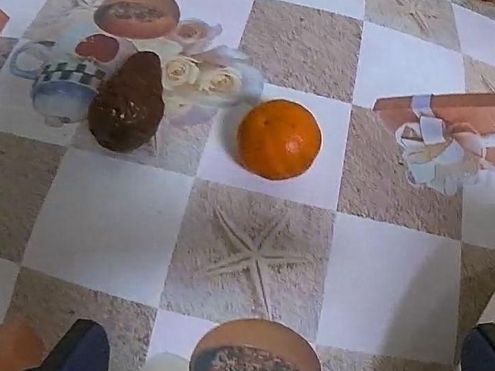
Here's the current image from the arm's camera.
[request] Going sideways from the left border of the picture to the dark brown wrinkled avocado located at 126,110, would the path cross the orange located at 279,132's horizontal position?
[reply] no
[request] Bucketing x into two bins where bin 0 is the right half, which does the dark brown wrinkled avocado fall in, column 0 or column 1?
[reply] column 1
